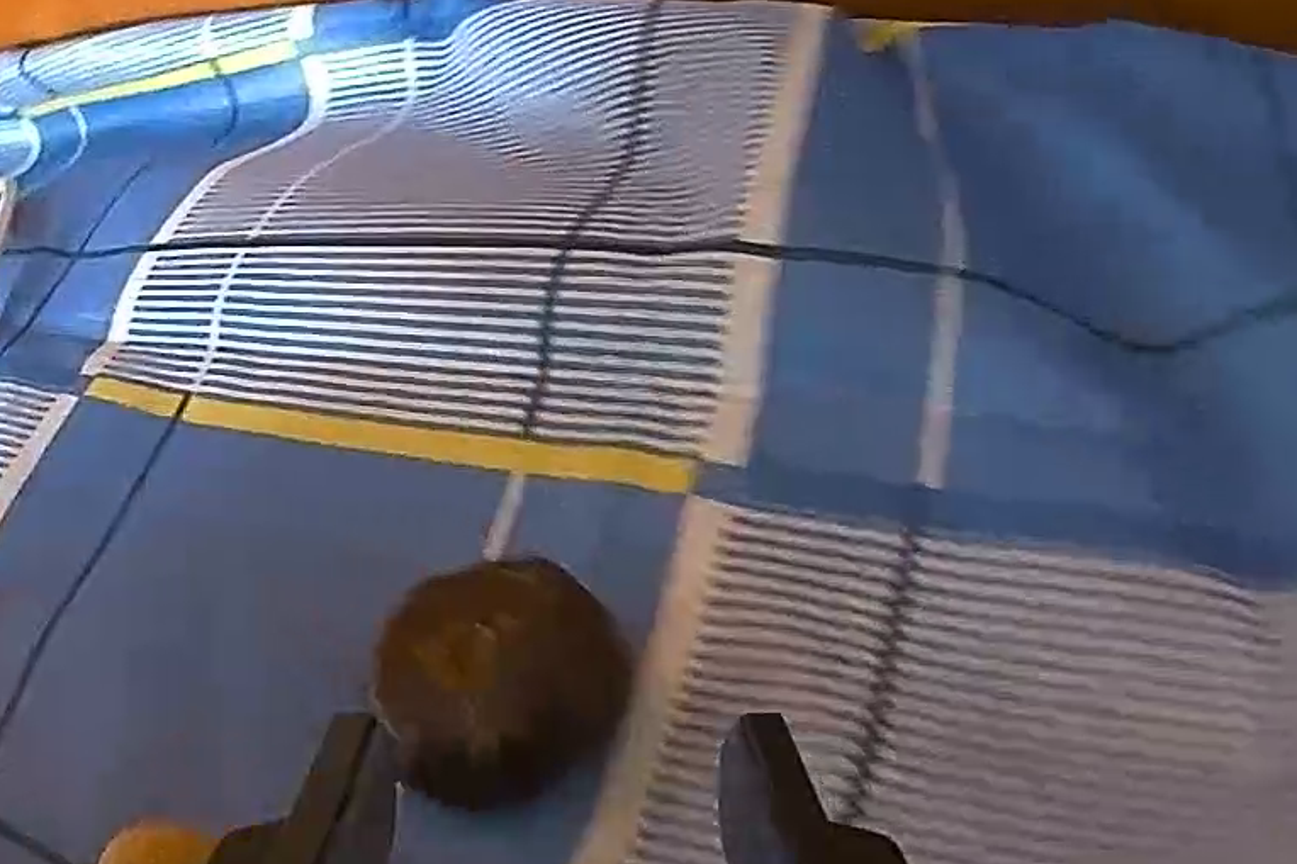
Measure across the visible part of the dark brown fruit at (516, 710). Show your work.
Physical span ≈ 3.9 cm
Opposite edges: (448, 571), (554, 787)
Span in the image = √((554 - 448)² + (787 - 571)²) = 241 px
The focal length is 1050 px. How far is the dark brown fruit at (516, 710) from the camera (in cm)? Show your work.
Depth = focal length · physical span / span in the image = 1050 · 3.9 / 241 = 17.0 cm
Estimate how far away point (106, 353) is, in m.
0.267
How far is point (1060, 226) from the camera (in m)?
0.192
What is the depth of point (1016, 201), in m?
0.197
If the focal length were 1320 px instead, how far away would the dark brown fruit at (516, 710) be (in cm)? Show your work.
Depth = focal length · physical span / span in the image = 1320 · 3.9 / 241 = 21.4 cm
